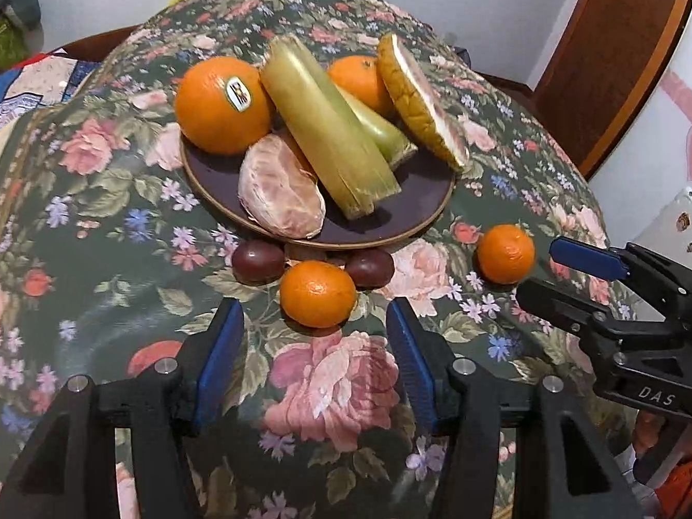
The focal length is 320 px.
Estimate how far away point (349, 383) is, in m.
0.127
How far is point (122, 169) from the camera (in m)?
0.181
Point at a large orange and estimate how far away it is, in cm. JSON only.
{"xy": [222, 104], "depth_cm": 16.1}
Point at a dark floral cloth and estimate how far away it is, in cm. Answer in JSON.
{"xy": [98, 260], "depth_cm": 13.9}
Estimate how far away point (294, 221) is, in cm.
15.5
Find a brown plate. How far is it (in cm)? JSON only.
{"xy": [425, 178], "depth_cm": 21.1}
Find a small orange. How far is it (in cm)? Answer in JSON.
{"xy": [316, 293], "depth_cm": 13.1}
